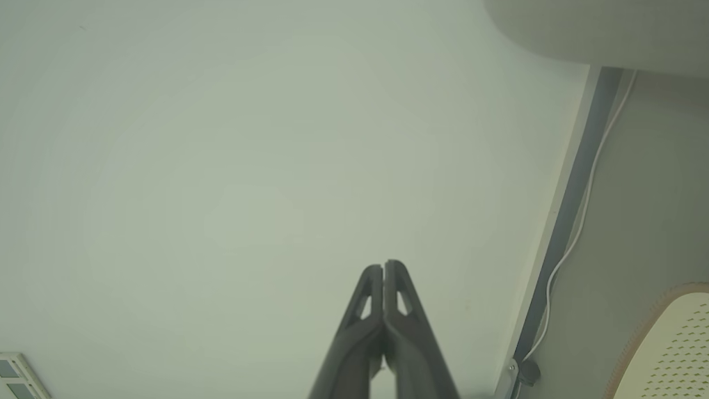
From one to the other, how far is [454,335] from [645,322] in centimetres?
55.2

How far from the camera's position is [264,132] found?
633 mm

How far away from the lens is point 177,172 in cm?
64.8

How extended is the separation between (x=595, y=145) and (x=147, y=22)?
824mm

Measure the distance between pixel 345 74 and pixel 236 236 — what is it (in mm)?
380

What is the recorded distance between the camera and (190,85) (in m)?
0.593

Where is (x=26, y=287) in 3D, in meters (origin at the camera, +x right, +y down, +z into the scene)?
(-0.696, 0.185, 0.722)

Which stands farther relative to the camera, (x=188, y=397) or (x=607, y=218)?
(x=188, y=397)

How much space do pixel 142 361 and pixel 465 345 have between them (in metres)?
0.831

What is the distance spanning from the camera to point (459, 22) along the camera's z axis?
58.7 centimetres

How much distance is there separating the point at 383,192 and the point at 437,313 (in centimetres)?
36.5

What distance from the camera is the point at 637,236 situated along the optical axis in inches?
22.17

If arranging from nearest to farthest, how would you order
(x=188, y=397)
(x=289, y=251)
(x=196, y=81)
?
(x=196, y=81) < (x=289, y=251) < (x=188, y=397)

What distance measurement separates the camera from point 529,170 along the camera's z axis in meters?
0.699

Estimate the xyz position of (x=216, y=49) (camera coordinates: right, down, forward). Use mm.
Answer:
(-217, -234, 575)

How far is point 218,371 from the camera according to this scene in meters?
0.856

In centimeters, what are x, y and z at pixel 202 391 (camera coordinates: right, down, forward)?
(-41.1, 51.2, 87.9)

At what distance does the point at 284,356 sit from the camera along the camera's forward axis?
850mm

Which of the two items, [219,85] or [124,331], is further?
[124,331]

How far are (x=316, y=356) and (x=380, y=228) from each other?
390mm

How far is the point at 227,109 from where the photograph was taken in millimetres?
613

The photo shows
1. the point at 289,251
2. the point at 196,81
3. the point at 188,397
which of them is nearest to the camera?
the point at 196,81
